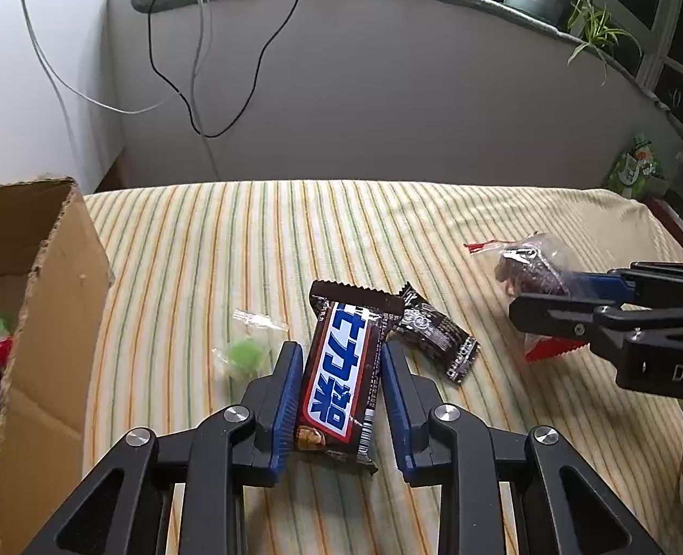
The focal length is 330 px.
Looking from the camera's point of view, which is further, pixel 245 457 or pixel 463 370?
pixel 463 370

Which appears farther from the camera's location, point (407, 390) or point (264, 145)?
point (264, 145)

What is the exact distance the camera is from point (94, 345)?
126 millimetres

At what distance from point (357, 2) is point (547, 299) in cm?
48.5

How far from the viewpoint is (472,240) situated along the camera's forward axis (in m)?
0.217

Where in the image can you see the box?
(52, 296)

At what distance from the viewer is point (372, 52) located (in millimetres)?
432

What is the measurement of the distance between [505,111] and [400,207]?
1.626 feet

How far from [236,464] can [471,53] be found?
0.619 meters

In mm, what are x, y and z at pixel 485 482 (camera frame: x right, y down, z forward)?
(30, 43, 54)

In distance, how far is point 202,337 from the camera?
0.472 feet

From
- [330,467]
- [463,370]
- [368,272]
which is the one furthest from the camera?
[368,272]

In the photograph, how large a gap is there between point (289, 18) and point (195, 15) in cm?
14.4

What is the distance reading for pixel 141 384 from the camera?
123mm

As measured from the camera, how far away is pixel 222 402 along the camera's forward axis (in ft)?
0.413

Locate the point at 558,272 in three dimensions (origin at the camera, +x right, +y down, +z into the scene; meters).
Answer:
(0.110, -0.001, 0.141)

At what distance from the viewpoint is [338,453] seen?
9.9 cm

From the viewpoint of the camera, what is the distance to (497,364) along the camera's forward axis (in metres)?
0.155
